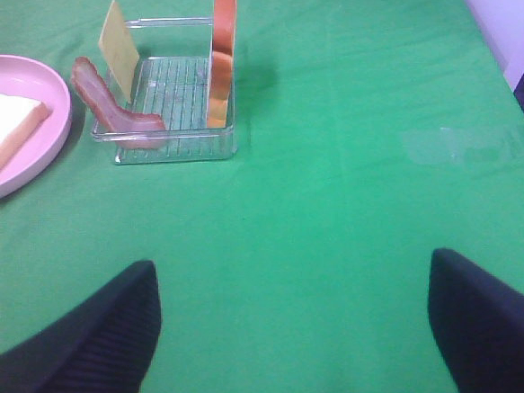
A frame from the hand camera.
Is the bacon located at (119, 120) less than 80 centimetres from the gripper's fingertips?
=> yes
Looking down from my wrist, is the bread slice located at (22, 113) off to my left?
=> yes
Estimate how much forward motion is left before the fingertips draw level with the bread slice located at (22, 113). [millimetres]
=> Approximately 357 millimetres.
